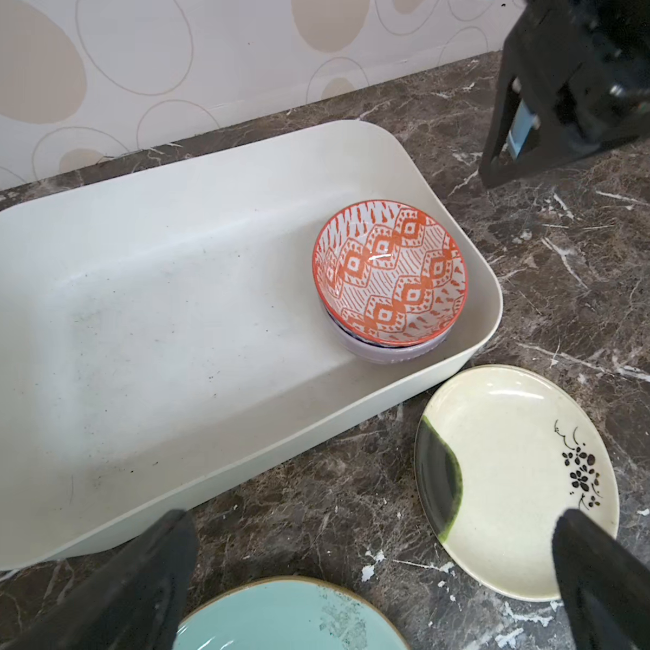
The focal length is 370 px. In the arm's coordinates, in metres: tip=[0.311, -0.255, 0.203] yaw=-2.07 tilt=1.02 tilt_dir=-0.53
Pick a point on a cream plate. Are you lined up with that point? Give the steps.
Cream plate: at (509, 452)
Going straight down, the gripper lands at: (354, 554)
Offset right in the picture: about 0.120 m
Offset up in the picture: about 0.064 m
Picture right, in the arm's axes = (cos(yaw), sin(yaw)) = (cos(-2.07), sin(-2.07)) = (-0.479, -0.878)
Picture up, in the arm's axes = (-sin(yaw), cos(yaw)) = (0.878, -0.479)
Move = offset right * picture right + offset up * picture up = 0.120 * (-0.479, -0.878) + 0.064 * (0.878, -0.479) = (-0.001, -0.136) m
Target = tip + move = (0.311, -0.255) + (-0.001, -0.136) = (0.310, -0.391) m
Distance to move = sqrt((-0.001)^2 + (-0.136)^2) = 0.136 m
Lined up (within 0.02 m)? 0.136 >= 0.02, so no
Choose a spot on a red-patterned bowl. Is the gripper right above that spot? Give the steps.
Red-patterned bowl: at (390, 274)
Going straight down, the gripper lands at: (354, 554)
Offset right in the picture: about 0.025 m
Offset up in the picture: about 0.197 m
Picture right, in the arm's axes = (cos(yaw), sin(yaw)) = (cos(-2.07), sin(-2.07)) = (-0.479, -0.878)
Picture up, in the arm's axes = (-sin(yaw), cos(yaw)) = (0.878, -0.479)
Move = offset right * picture right + offset up * picture up = 0.025 * (-0.479, -0.878) + 0.197 * (0.878, -0.479) = (0.161, -0.116) m
Target = tip + move = (0.311, -0.255) + (0.161, -0.116) = (0.472, -0.371) m
Distance to move = sqrt(0.161^2 + (-0.116)^2) = 0.198 m
Lined up (within 0.02 m)? 0.198 >= 0.02, so no
